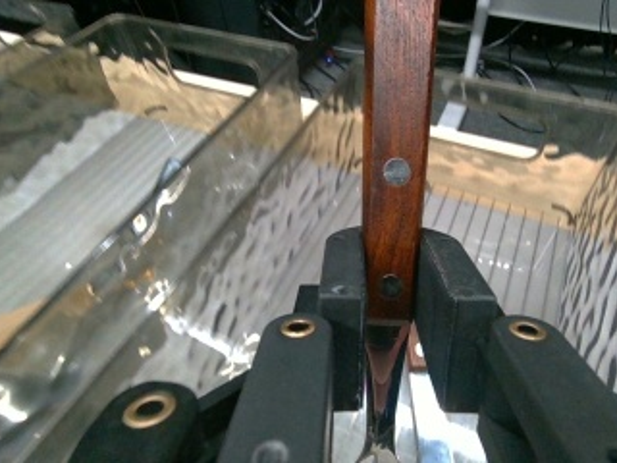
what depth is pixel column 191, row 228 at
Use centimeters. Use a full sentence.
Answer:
The range from the camera to pixel column 191, row 228 is 22.0 centimeters.
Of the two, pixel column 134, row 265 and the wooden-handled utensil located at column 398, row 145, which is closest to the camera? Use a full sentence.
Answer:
In this photo, of pixel column 134, row 265 and the wooden-handled utensil located at column 398, row 145, the one closer to the camera is the wooden-handled utensil located at column 398, row 145.
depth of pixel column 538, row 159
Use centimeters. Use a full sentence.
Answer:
The estimated depth of pixel column 538, row 159 from the camera is 24.0 centimeters.
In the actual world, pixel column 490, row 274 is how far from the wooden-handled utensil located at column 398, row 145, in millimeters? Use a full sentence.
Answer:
The actual distance between pixel column 490, row 274 and the wooden-handled utensil located at column 398, row 145 is close to 177 millimeters.
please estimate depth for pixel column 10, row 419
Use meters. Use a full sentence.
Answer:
Pixel column 10, row 419 appears at a camera distance of 0.159 meters.
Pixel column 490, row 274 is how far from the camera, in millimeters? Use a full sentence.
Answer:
The camera is separated from pixel column 490, row 274 by 231 millimeters.
